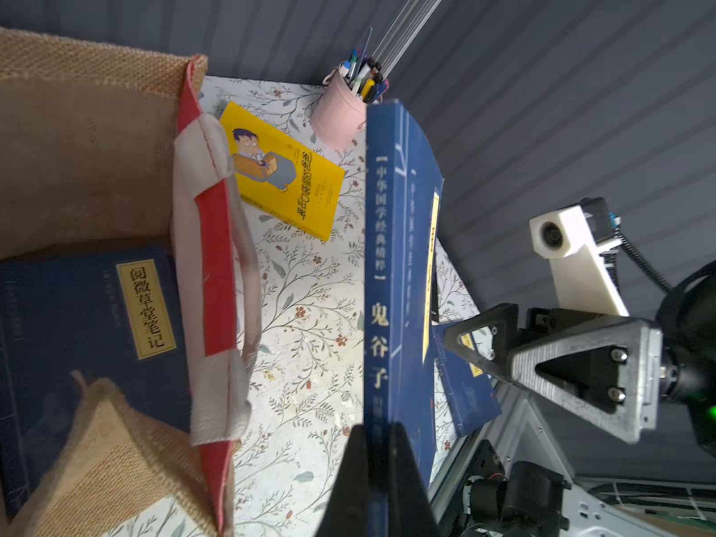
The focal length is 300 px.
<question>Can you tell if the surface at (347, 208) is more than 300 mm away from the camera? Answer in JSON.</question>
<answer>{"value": true}</answer>
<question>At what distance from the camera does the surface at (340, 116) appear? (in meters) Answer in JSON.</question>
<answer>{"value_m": 0.553}</answer>
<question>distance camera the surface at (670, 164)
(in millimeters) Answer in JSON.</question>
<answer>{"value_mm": 425}</answer>
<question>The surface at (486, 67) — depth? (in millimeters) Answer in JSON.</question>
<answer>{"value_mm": 554}</answer>
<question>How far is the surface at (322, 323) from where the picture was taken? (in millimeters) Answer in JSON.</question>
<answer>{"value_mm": 453}</answer>
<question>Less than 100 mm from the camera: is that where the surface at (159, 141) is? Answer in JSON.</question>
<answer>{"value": false}</answer>
